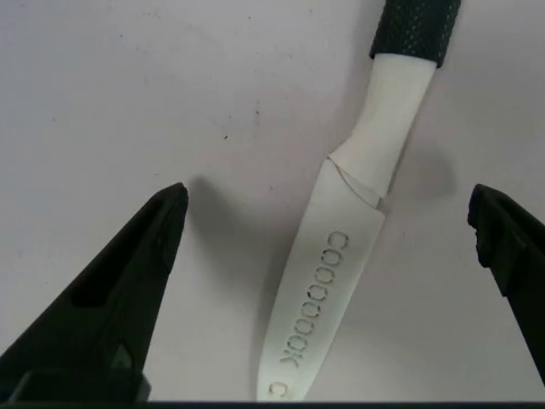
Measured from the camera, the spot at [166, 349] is 14.8 centimeters away.
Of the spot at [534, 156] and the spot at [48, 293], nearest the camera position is the spot at [534, 156].
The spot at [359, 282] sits 13.8 centimeters from the camera.
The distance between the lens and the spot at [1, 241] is 14.3 centimeters.
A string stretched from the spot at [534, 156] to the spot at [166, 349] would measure 15.7 centimeters.
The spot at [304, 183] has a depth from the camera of 13.3 centimeters.
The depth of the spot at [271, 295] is 14.2 centimeters.
